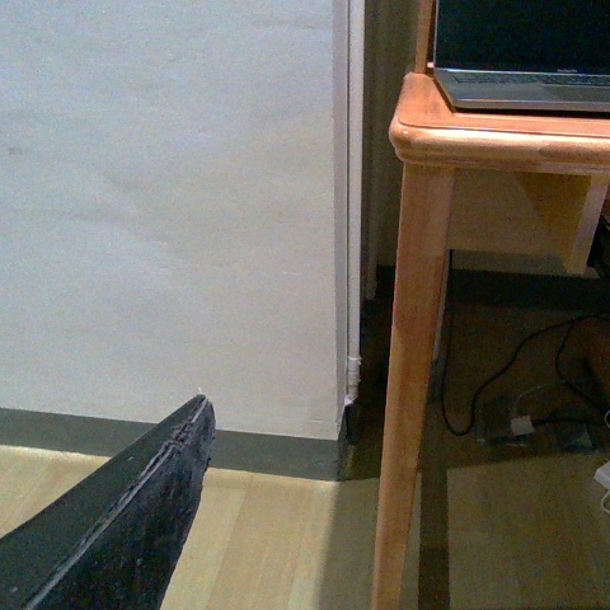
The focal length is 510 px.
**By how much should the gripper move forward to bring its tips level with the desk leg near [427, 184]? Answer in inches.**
11.3 in

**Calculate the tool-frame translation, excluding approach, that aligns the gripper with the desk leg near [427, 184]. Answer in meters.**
right 0.034 m and down 0.035 m

